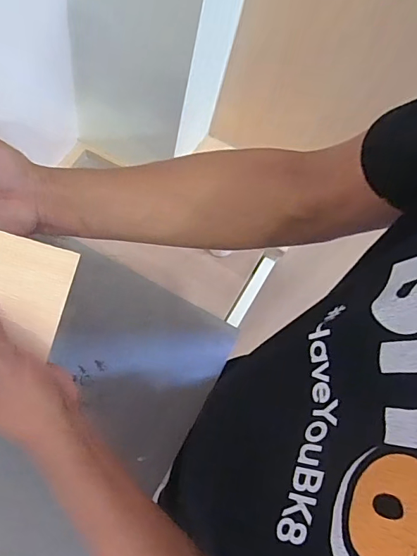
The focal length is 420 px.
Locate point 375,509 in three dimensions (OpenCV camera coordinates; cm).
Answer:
(7.5, 11.1, 20.2)

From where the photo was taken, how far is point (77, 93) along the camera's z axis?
2.242 feet

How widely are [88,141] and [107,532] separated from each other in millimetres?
654

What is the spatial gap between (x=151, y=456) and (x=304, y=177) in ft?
1.11

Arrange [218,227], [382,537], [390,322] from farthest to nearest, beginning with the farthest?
[218,227]
[390,322]
[382,537]

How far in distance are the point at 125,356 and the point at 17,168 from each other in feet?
0.90

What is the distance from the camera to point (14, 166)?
14.74 inches

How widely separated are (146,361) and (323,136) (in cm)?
51.1

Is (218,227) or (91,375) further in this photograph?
(91,375)

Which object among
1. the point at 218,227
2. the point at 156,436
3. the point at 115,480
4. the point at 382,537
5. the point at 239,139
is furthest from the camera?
the point at 239,139

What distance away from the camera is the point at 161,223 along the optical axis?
40.5 cm

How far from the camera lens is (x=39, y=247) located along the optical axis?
33.0 cm

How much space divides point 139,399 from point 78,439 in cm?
24.5

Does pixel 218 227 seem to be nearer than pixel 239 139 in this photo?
Yes

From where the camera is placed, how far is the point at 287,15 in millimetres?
674

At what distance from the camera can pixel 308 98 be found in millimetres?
783

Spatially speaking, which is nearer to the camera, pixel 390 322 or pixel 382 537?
pixel 382 537

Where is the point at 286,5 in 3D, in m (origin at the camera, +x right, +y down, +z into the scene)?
(0.082, -0.343, 0.660)

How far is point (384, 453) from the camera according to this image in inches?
8.82

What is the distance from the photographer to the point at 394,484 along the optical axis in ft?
0.67

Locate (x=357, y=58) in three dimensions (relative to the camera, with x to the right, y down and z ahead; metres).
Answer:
(0.188, -0.294, 0.720)

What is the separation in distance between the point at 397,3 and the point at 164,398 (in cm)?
56.4

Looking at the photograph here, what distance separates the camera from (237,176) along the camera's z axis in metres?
0.41
